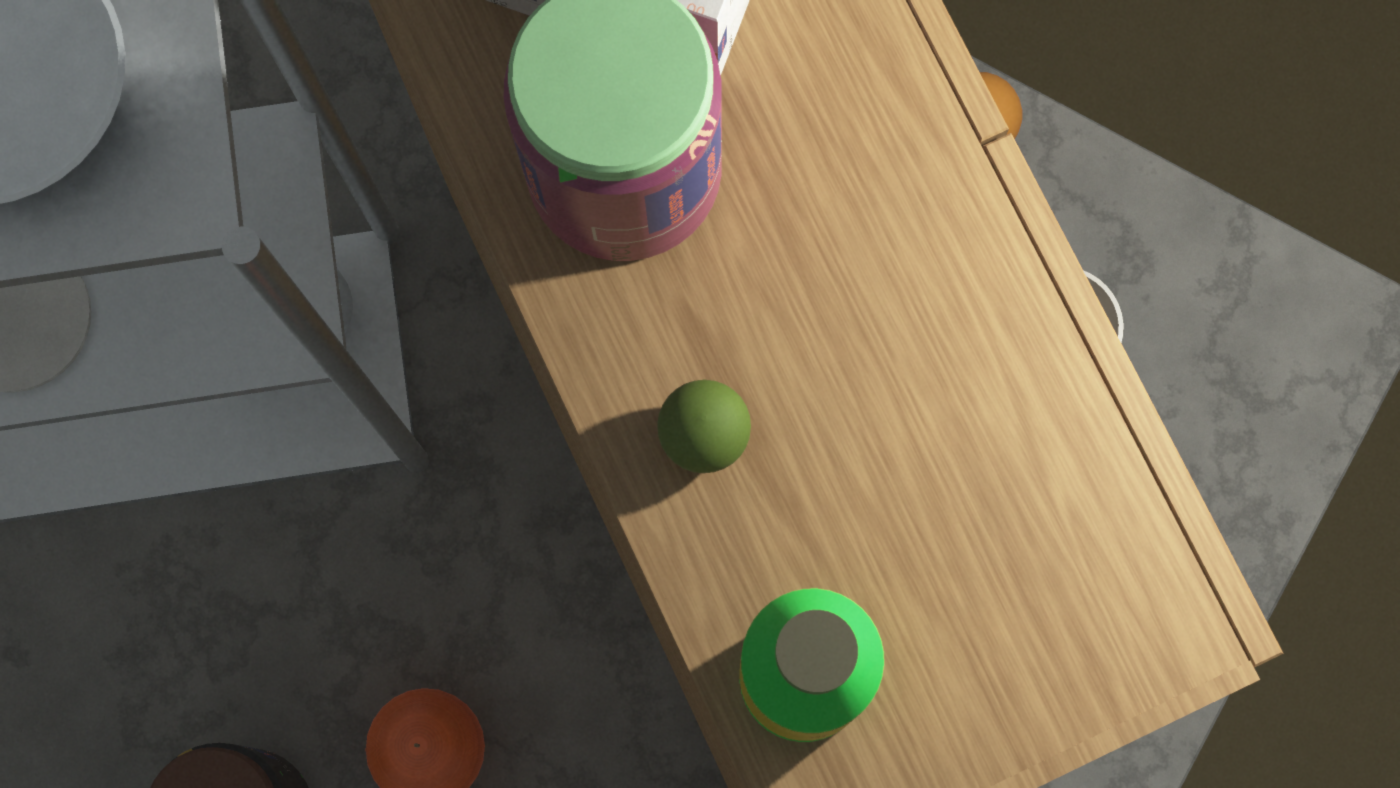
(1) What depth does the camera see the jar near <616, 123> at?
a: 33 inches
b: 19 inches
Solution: a: 33 inches
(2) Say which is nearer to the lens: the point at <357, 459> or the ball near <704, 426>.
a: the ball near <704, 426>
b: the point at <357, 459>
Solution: a: the ball near <704, 426>
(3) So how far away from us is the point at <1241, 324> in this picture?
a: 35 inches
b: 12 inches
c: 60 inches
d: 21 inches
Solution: c: 60 inches
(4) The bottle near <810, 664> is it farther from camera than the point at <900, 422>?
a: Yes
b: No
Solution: b: No
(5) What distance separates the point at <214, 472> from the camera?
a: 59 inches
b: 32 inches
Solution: a: 59 inches
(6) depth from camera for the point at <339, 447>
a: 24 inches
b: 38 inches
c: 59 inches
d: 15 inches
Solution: c: 59 inches
